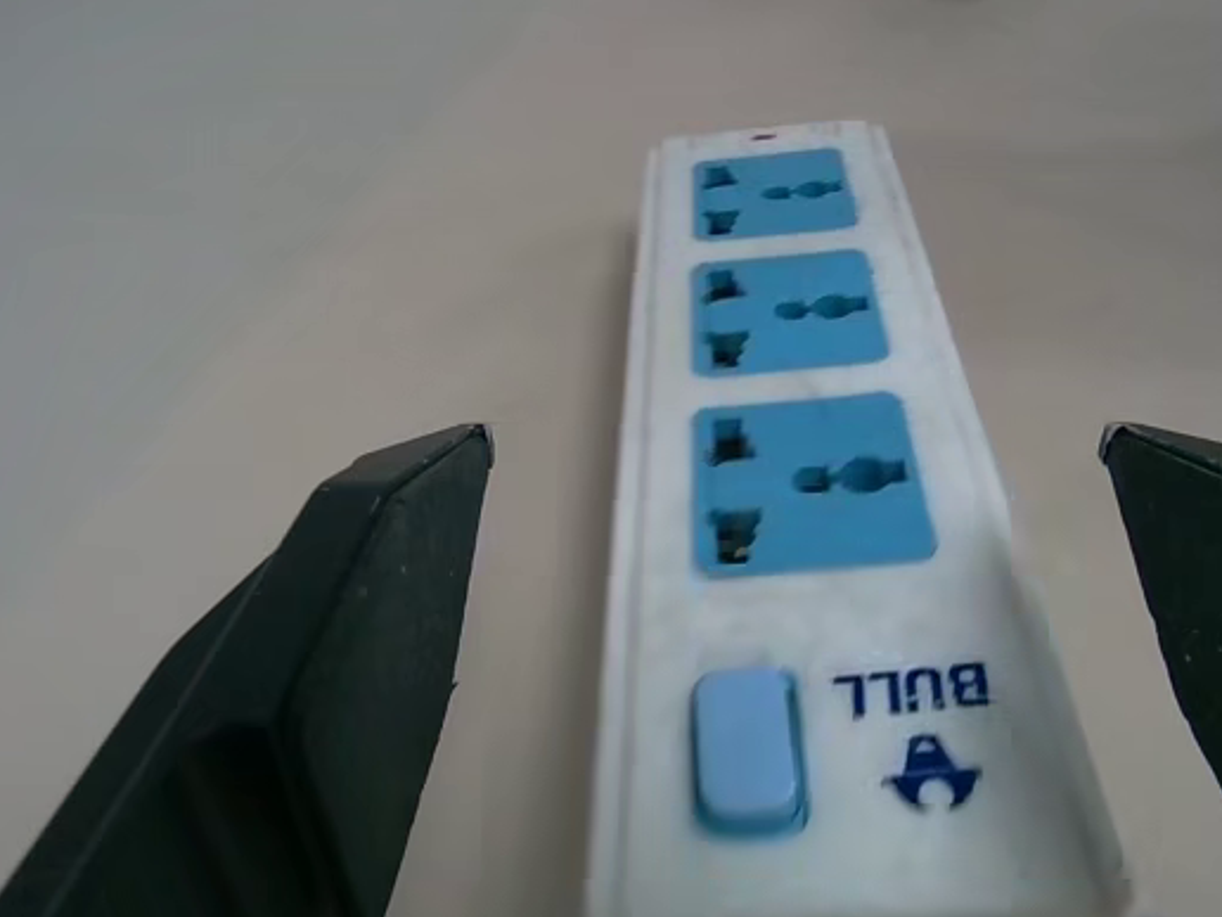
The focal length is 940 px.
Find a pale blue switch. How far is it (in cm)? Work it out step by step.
Position in the image: (747, 740)
Edge pixels: (739, 668), (753, 835)
Span in the image = sqrt((753 - 739)^2 + (835 - 668)^2) = 168 px
Real span ≈ 1.8 cm
Depth = focal length * real span / span in the image = 940 * 1.8 / 168 = 10.1 cm
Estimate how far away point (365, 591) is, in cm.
7.0
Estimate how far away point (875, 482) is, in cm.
13.4
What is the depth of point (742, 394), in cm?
14.7
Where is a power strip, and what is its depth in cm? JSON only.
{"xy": [841, 742], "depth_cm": 10.1}
